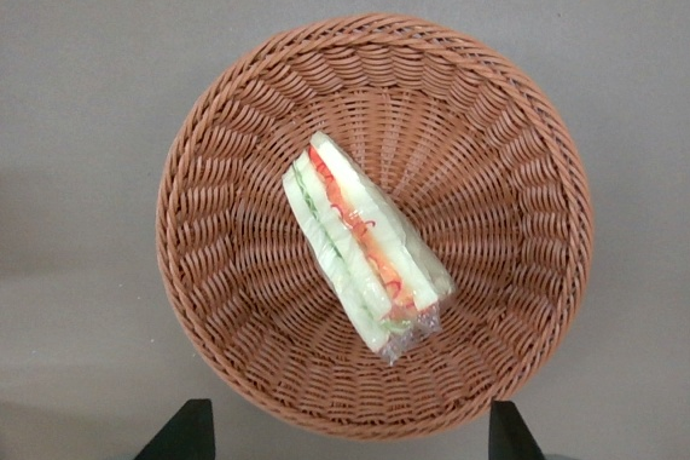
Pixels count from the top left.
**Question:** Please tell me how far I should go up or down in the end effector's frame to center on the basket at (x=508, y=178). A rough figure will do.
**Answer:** 8 centimeters up.

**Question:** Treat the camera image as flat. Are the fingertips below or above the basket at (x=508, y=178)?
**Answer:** Below.

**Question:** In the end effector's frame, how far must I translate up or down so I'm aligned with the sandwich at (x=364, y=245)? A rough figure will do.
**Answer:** 4 centimeters up.

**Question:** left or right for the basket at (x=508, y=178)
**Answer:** Right.

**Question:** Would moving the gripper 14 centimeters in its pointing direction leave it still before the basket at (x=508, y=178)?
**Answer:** Yes.

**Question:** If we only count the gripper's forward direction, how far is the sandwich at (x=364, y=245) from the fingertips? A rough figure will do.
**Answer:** About 11 centimeters.

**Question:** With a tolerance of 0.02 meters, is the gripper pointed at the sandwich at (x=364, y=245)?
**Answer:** No.

